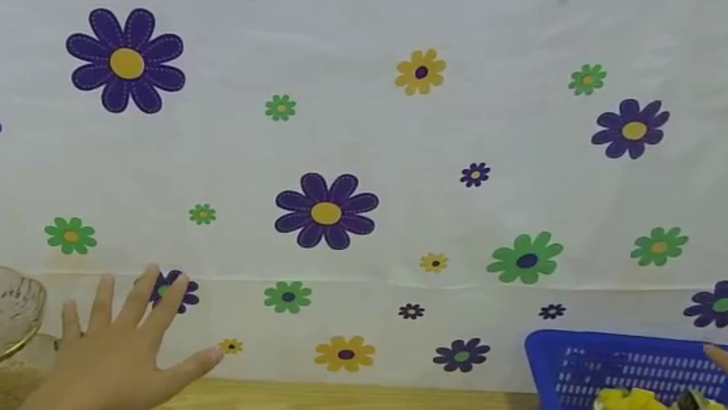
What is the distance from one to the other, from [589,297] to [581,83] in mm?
261

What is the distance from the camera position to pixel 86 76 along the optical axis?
528mm

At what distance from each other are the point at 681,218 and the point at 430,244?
0.237m

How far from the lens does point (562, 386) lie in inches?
28.48

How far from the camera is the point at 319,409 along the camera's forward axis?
718 mm

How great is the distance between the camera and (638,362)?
2.471ft

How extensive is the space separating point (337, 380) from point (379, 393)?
5.2cm

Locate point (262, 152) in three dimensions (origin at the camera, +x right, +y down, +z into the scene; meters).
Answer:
(-0.093, -0.053, 0.583)

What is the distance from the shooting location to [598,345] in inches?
29.66

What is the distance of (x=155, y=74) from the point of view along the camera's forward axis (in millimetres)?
534

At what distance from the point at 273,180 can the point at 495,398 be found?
40.2 cm

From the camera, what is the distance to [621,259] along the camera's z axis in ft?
2.268

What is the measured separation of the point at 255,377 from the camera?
0.745 m

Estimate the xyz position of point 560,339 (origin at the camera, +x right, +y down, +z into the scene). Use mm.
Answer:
(211, 165, 731)

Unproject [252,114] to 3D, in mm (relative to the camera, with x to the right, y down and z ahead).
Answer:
(-98, -87, 563)

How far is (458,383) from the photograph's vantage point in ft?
2.534
